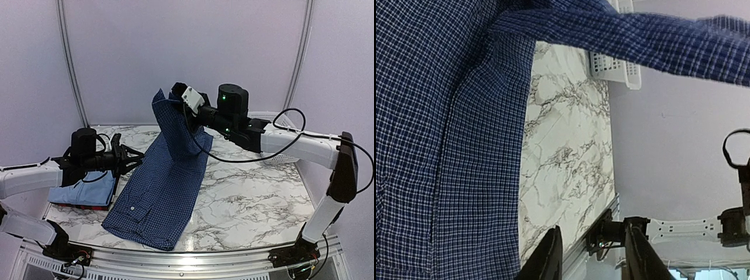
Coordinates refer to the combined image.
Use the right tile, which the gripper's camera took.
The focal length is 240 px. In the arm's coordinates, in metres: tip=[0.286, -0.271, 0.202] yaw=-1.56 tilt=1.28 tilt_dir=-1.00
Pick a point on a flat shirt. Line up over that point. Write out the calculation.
Flat shirt: pixel (431, 123)
Going straight down, the gripper lands at: (395, 185)
Gap right in the picture ≈ 0.040 m
Gap up in the picture ≈ 0.057 m
Picture right, in the arm's axes = (cos(yaw), sin(yaw)) = (cos(-1.56), sin(-1.56)) = (0.011, -1.000)
Picture up, in the arm's axes = (-sin(yaw), cos(yaw)) = (1.000, 0.011)
Move = gap right × picture right + gap up × picture up = 0.040 × (0.011, -1.000) + 0.057 × (1.000, 0.011) = (0.057, -0.039) m
Target = tip + move = (0.286, -0.271) + (0.057, -0.039) = (0.343, -0.310) m
Distance to move = √(0.057² + (-0.039)²) = 0.069 m
Lined up already (within 0.02 m)? 0.069 ≥ 0.02, so no
